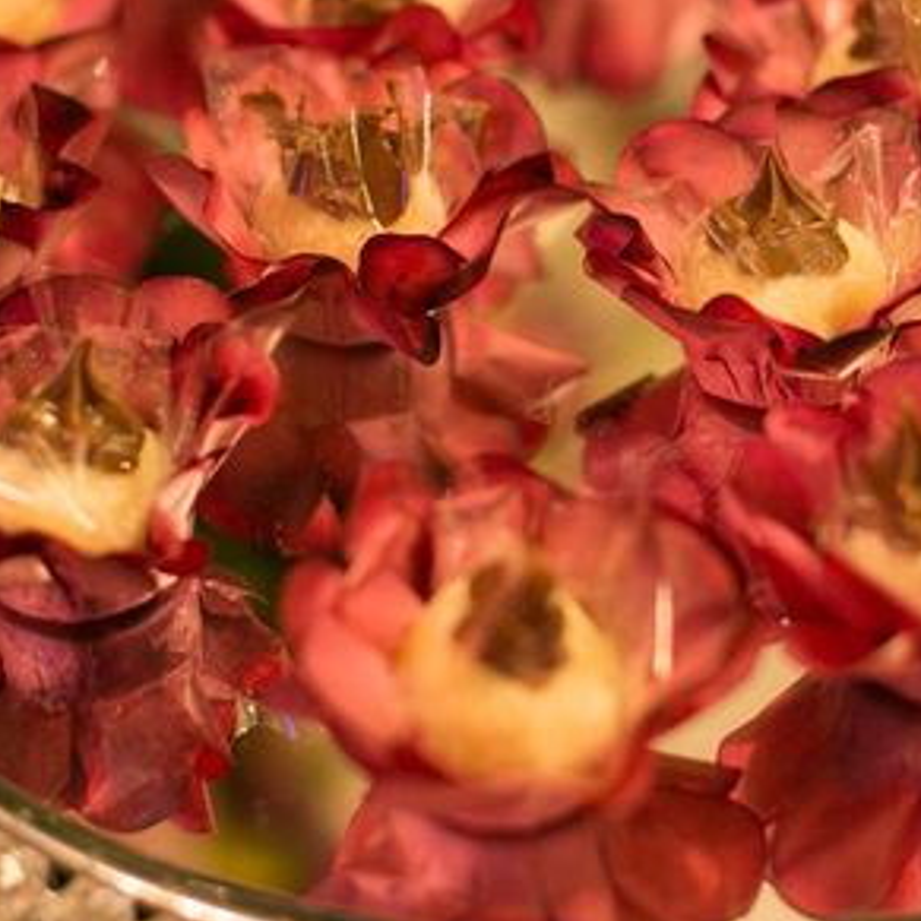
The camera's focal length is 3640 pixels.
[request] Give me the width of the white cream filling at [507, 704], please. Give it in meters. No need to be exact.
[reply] 0.03 m
